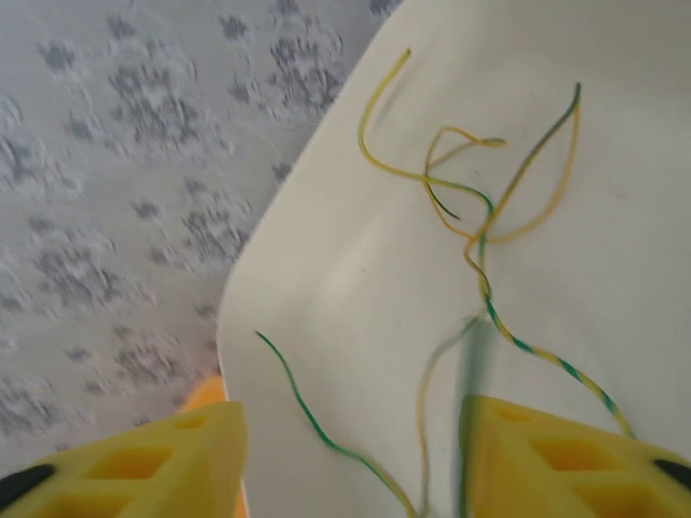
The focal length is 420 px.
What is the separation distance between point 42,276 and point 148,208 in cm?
7.4

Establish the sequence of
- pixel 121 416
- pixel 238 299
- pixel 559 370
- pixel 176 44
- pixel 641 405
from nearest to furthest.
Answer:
1. pixel 641 405
2. pixel 559 370
3. pixel 176 44
4. pixel 238 299
5. pixel 121 416

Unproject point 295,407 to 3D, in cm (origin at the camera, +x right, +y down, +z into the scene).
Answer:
(-3.2, 9.0, 25.7)

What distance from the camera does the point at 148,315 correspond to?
28.9cm

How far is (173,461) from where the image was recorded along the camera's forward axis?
66 millimetres

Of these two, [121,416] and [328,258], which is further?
[121,416]

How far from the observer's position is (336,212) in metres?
0.28

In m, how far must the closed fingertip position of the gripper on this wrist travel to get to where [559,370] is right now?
0.12

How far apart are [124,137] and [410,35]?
0.544ft

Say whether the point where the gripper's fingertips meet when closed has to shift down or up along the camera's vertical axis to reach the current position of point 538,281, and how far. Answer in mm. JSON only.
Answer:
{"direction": "up", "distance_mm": 25}

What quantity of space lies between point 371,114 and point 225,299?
15.3 cm

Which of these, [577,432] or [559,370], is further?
[559,370]

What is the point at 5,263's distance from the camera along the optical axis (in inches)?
9.36

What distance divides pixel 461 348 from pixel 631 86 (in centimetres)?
14.0

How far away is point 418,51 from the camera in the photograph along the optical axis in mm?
232

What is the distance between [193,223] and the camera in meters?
0.27

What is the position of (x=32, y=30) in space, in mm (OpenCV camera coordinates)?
(-145, -106, 194)

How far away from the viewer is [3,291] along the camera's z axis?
0.803 ft

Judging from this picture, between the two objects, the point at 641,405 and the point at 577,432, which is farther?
the point at 641,405

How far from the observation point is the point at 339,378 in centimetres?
27.8

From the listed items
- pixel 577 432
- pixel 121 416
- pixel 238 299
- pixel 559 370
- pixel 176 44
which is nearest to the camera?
pixel 577 432

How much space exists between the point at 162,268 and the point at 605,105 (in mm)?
265

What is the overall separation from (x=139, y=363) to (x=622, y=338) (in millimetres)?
299

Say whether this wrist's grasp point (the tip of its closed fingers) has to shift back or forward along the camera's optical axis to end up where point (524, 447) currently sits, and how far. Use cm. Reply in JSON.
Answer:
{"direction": "back", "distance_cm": 2.5}

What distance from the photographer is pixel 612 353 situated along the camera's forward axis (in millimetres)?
163

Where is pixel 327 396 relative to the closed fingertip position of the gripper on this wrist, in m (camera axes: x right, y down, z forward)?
(-0.014, 0.054, 0.180)

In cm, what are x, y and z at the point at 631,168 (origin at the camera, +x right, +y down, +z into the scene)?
(12.1, -3.9, 17.8)
